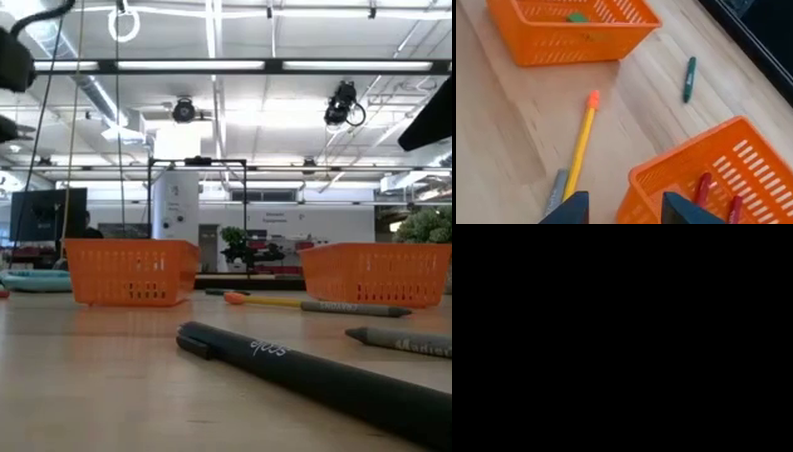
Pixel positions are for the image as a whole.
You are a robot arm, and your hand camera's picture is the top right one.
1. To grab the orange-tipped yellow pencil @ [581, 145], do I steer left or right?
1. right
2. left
2
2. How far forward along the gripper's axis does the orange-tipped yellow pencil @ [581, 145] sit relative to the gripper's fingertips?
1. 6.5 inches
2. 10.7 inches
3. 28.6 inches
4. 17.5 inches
1
